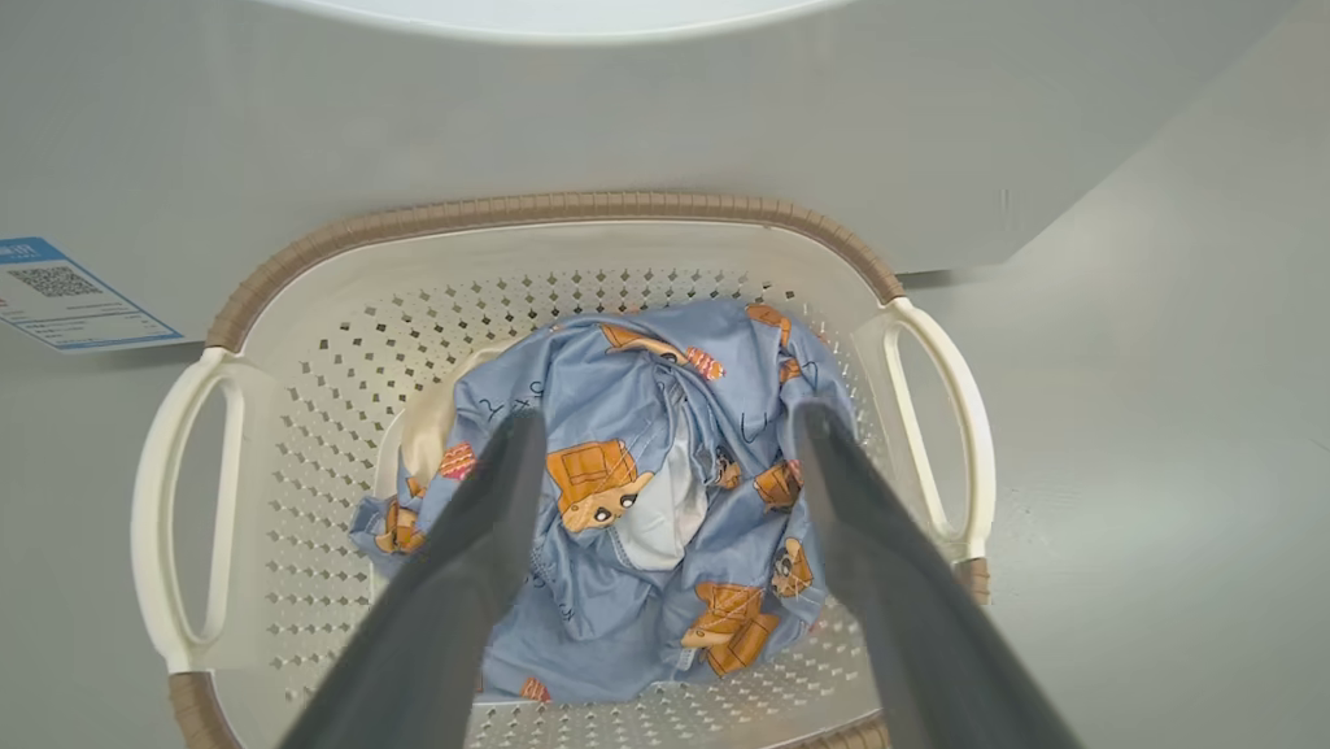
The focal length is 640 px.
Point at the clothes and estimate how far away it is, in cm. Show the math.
Position in the image: (620, 403)
Endpoints: (565, 319), (652, 684)
Size in pixels = sqrt((652 - 565)**2 + (684 - 319)**2) = 375 px
True size ~ 16.8 cm
Distance = focal length * true size / size in pixels = 640 * 16.8 / 375 = 28.7 cm
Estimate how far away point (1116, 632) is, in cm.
34.7
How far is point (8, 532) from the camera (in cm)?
31.6
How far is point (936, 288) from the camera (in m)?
0.426
